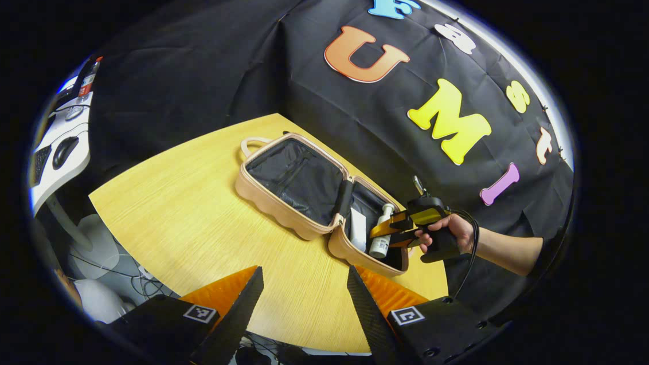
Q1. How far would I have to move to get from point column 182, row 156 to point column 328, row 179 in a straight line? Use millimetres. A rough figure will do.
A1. 356mm

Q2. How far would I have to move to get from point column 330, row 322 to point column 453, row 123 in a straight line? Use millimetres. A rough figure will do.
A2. 854mm

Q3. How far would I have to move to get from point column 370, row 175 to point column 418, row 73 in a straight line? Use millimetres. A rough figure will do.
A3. 565mm

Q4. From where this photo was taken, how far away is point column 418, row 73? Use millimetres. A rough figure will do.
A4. 528mm

